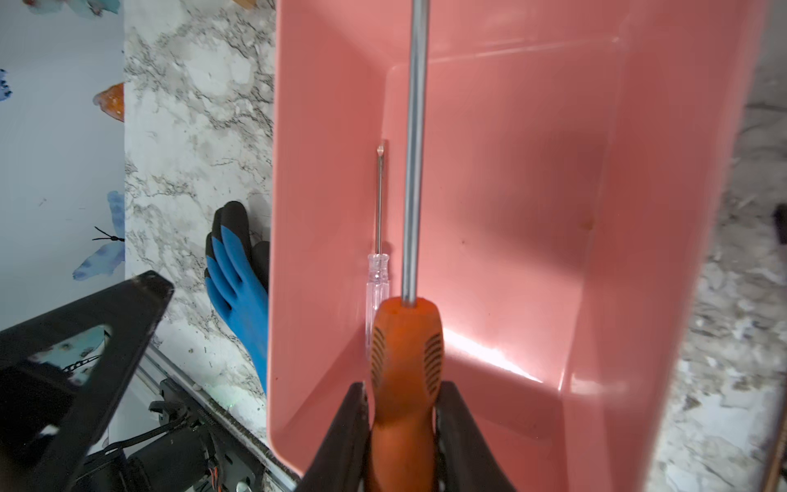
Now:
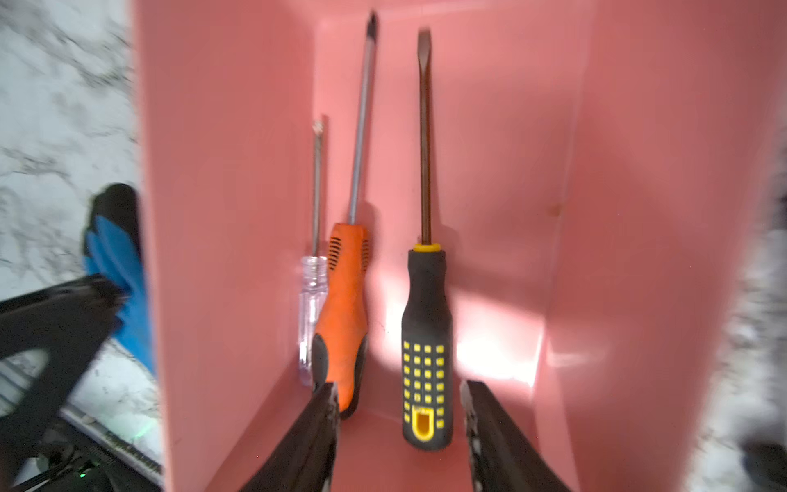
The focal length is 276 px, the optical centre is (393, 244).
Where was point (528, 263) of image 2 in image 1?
[565, 268]
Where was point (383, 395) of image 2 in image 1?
hidden
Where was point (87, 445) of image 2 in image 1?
[196, 408]
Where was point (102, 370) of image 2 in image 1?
[209, 348]
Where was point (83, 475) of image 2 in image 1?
[193, 430]
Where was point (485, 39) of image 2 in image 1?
[522, 77]
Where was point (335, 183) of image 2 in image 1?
[395, 198]
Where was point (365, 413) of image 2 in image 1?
hidden
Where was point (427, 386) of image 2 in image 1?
moved
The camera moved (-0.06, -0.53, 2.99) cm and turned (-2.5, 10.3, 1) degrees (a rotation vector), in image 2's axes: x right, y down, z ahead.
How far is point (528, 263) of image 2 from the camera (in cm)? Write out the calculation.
Match in image 1: (565, 268)
Lens distortion: small
Corrected for the turn = (565, 268) rotated by (2.5, -10.3, -1) degrees = (502, 252)
Shift in x = 502 - 528 = -26 px
Pixels from centre = 502 - 393 = 109 px
Depth = (focal length * move right - pixels from centre * move ahead) / shift = (276 * (-0.06) - 109 * 2.99) / (-26) = (-16.56 - 325.91) / (-26) = -342.47 / (-26) = 13.2 cm
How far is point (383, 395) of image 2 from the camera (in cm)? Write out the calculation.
Match in image 1: hidden, so can't triangulate
Depth by eye: about 16.8 cm
